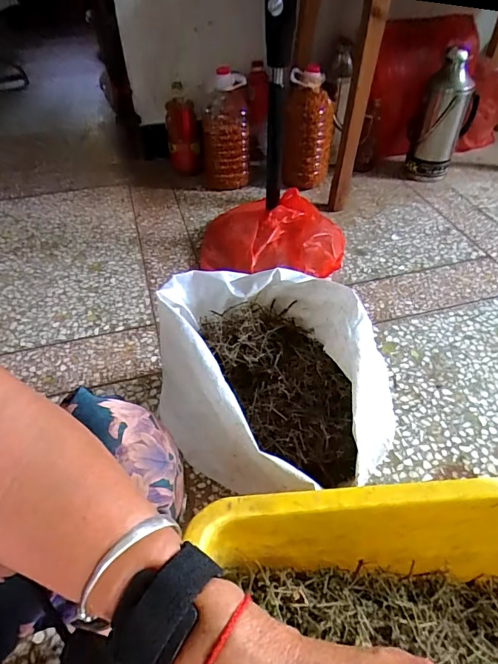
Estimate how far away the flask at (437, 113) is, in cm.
129.4
